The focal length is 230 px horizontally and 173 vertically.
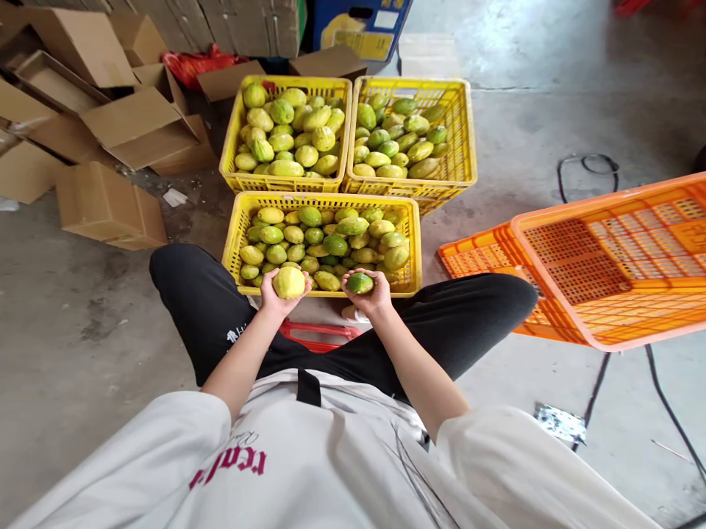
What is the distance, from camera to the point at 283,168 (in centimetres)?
59.1

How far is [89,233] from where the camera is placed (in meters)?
0.485

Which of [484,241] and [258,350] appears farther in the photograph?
[484,241]

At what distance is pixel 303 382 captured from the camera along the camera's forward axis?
0.301m

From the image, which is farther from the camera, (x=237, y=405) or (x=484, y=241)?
(x=484, y=241)

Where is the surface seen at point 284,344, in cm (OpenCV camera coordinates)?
(-12.9, 19.8, 40.7)

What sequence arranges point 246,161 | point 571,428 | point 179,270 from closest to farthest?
point 179,270
point 246,161
point 571,428

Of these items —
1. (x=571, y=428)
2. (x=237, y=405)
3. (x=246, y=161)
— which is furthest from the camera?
(x=571, y=428)

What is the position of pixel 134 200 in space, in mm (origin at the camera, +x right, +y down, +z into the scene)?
(-723, -285, 614)

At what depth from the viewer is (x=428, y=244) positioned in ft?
3.025

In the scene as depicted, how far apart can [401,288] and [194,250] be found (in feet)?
1.728

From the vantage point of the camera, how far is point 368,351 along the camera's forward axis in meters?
0.411

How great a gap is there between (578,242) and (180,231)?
1500 mm

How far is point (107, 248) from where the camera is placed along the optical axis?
69.1 centimetres

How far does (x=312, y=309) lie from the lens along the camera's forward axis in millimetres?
778

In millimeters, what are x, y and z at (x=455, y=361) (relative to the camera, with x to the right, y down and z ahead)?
(149, 199, 401)

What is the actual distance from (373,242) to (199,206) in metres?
0.687

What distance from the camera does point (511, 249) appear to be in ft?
2.176

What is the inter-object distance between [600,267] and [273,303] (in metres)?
1.233

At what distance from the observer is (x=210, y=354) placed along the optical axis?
0.335 m

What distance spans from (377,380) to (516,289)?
11.43 inches

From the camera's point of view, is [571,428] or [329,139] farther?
[571,428]

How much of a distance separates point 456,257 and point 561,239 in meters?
0.473
